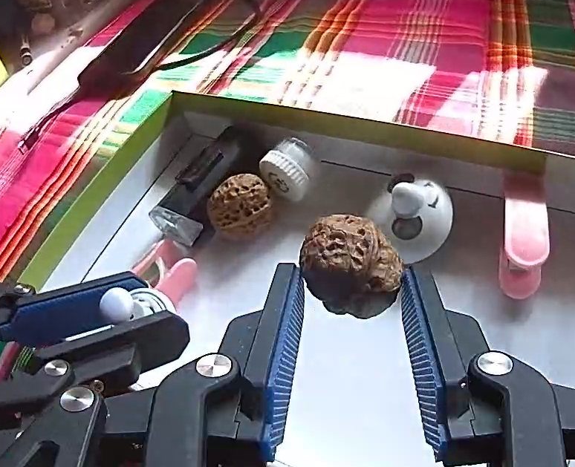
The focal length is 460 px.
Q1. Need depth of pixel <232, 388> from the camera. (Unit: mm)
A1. 82 millimetres

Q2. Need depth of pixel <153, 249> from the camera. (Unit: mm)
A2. 215 millimetres

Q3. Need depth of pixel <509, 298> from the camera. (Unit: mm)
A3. 168 millimetres

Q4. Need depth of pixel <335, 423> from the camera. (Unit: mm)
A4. 162 millimetres

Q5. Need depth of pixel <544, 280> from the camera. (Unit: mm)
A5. 168 millimetres

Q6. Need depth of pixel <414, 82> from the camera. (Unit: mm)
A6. 258 millimetres

